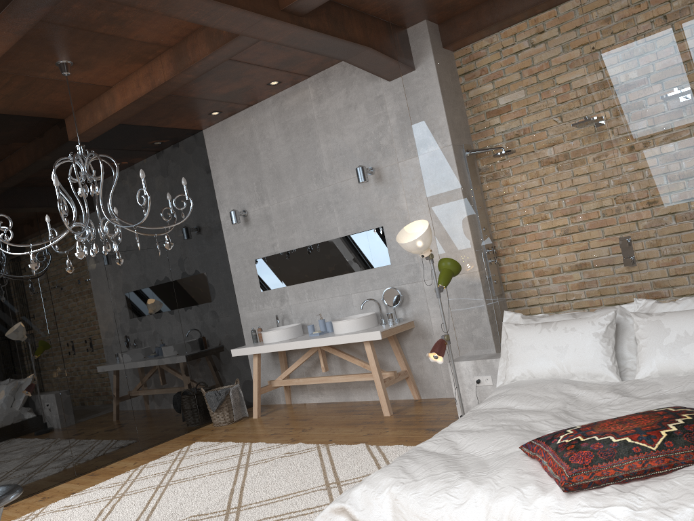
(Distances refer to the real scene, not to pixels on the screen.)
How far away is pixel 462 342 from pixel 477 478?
2.35 metres

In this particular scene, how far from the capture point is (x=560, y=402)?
322cm

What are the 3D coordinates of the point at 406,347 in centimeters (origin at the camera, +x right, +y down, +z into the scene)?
(57, 84, 578)

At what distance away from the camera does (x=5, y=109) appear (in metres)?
5.38

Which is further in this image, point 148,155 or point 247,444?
point 148,155

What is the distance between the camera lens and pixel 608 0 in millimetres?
3808

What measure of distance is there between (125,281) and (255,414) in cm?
195

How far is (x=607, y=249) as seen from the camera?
13.0 feet

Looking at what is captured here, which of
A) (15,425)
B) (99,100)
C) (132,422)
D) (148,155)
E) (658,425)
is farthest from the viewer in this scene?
(148,155)

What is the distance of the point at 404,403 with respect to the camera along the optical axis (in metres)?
5.67

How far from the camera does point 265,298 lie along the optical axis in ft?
22.6

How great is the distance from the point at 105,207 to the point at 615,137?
4.74 meters

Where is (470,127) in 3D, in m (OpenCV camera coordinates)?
(0.92, -0.99, 4.47)

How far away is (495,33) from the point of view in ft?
14.0

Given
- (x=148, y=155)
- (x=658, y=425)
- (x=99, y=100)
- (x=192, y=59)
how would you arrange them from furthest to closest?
1. (x=148, y=155)
2. (x=99, y=100)
3. (x=192, y=59)
4. (x=658, y=425)

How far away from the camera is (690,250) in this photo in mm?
3674

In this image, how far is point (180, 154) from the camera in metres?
6.94

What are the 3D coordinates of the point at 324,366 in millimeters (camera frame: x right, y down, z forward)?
(-223, 1074, 6086)

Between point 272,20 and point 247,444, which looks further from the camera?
point 247,444

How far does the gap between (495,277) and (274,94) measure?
3345mm

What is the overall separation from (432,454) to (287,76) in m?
4.33

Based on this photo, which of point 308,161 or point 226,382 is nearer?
point 308,161

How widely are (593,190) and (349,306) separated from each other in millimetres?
2861
